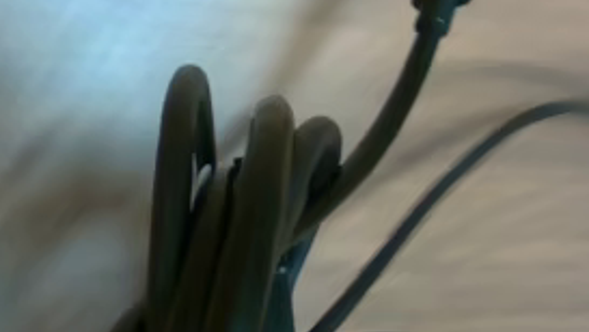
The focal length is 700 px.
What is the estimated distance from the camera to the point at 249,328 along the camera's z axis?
0.074 m

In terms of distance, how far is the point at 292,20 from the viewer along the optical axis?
197mm

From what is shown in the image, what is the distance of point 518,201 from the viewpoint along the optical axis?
23.4cm

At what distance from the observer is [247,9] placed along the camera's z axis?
0.627ft

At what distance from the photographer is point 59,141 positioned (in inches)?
6.76

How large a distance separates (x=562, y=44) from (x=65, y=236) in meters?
0.159

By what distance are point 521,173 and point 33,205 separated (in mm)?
148

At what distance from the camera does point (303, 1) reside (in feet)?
0.649

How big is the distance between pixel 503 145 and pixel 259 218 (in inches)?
6.39

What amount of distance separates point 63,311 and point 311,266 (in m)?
0.072

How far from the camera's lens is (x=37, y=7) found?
0.551 ft

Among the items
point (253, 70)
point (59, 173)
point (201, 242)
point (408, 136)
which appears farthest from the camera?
point (408, 136)

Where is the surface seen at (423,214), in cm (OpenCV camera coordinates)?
(3.7, 1.5, 22.0)

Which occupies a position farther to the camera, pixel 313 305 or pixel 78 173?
pixel 313 305

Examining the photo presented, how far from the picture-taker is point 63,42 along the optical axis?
0.561 ft

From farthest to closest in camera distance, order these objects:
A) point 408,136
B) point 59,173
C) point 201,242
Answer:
point 408,136 → point 59,173 → point 201,242

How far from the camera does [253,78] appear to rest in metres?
0.193

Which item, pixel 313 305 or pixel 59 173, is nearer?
pixel 59 173

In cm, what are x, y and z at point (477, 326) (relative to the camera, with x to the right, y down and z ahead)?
(5.7, 5.1, 23.2)

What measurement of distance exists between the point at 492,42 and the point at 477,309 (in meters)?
0.081

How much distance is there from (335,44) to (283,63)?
1.6 cm

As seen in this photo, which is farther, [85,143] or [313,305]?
[313,305]

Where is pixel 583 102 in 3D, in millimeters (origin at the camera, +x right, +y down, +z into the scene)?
(87, -19, 241)
